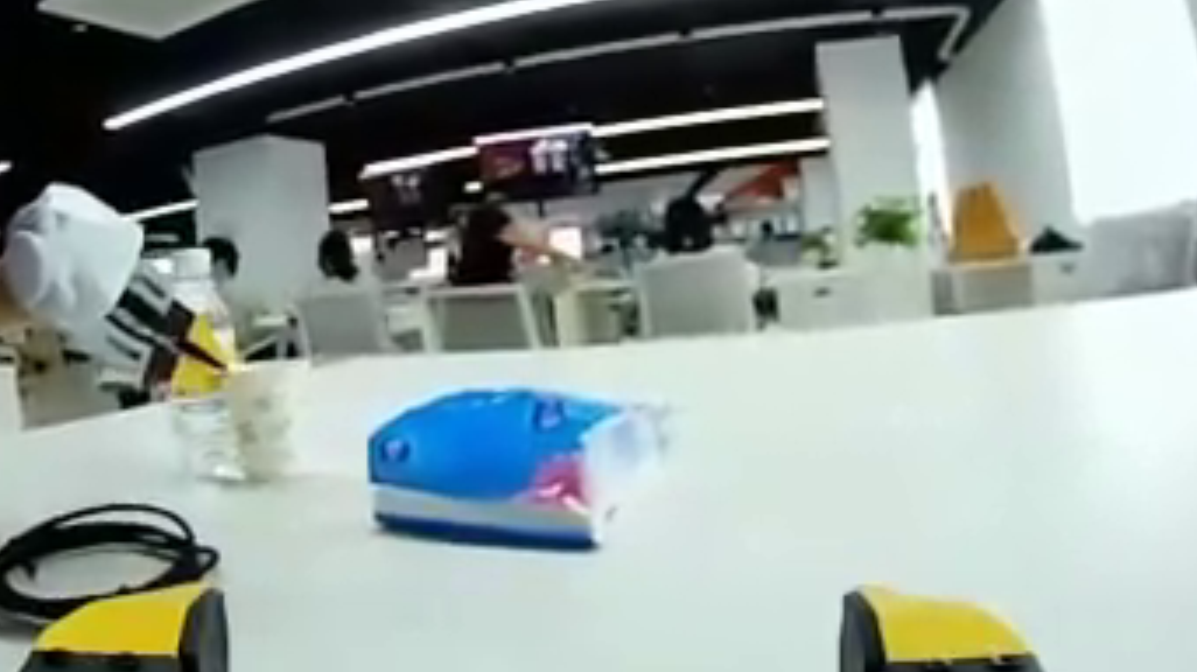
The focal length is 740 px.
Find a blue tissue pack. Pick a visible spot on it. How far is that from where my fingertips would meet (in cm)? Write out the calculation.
Where the fingertips would meet: pixel (580, 572), depth ~ 12.8 cm
Blue tissue pack: pixel (505, 460), depth ~ 37.4 cm
Forward = object depth - fingertip depth = 37.4 - 12.8 = 24.6 cm
Right of the fingertips ~ -1.8 cm
Down from the fingertips ~ 4.3 cm
Total distance = sqrt(forward**2 + right**2 + down**2) = sqrt(24.6**2 + (-1.8)**2 + 4.3**2) = 25.0 cm
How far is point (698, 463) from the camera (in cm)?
47.4
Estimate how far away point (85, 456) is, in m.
0.614
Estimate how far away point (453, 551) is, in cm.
35.8
